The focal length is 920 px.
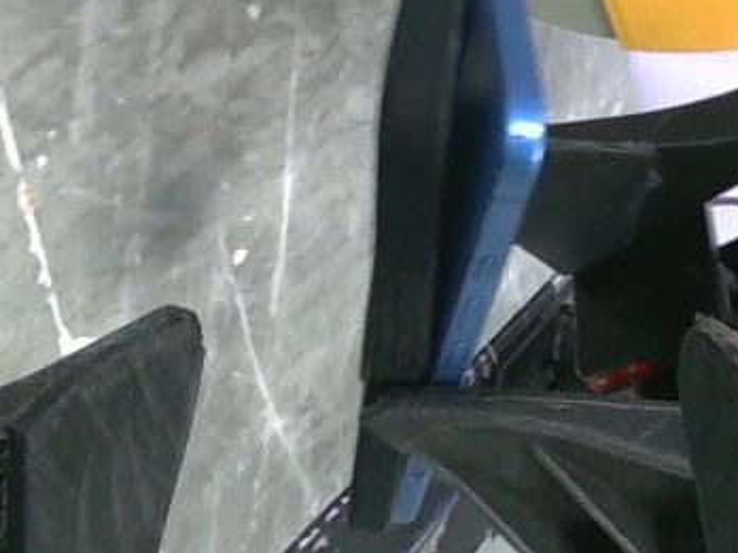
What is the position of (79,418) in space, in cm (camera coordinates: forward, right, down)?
(11.0, -3.3, 1.6)

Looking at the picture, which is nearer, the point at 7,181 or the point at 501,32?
the point at 501,32

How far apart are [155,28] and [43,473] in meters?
0.242

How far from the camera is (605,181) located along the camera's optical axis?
0.248 m

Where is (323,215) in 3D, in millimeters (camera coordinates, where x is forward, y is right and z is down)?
(409, -19, -28)

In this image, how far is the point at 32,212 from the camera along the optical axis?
28.5cm

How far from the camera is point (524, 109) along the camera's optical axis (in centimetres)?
14.8

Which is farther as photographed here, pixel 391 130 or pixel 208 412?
pixel 208 412

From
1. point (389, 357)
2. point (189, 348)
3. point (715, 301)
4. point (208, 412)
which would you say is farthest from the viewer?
point (208, 412)

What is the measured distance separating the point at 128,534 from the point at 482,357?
438mm

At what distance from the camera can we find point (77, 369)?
11.8 cm

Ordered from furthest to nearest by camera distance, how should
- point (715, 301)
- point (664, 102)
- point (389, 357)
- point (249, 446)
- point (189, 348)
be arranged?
point (664, 102) → point (249, 446) → point (715, 301) → point (389, 357) → point (189, 348)

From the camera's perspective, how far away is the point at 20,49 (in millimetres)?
275

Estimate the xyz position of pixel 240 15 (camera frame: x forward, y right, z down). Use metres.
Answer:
(0.351, -0.048, -0.100)

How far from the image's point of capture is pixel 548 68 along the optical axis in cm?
60.9

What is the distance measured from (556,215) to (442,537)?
0.310 meters

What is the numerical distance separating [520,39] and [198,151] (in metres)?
0.201

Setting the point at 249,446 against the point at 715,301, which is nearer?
the point at 715,301

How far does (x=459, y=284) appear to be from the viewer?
17.2 centimetres

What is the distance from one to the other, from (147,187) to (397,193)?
6.88 inches

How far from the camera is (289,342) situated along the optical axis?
397 mm

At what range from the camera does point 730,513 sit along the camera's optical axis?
115 mm

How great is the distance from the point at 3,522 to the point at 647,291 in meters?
0.202
